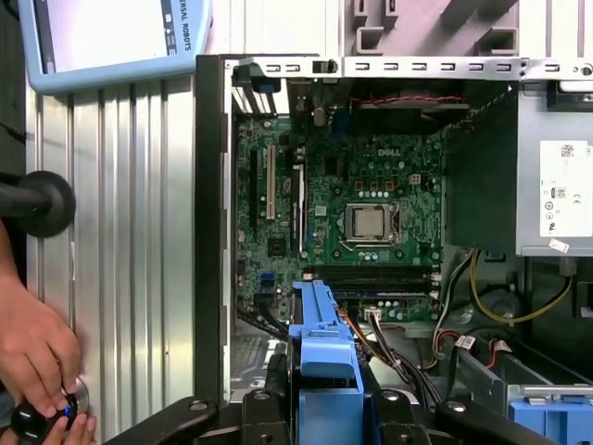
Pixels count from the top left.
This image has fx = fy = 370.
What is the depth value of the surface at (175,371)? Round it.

0.46 m.

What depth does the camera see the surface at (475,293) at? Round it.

0.41 m.

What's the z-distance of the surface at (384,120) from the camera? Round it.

0.33 m.

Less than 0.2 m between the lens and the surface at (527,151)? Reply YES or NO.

NO.

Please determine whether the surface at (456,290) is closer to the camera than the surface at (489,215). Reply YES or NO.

NO.

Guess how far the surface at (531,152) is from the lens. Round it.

0.29 m.

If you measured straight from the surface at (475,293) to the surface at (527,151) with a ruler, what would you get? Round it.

0.18 m.

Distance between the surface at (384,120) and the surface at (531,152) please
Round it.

0.12 m.

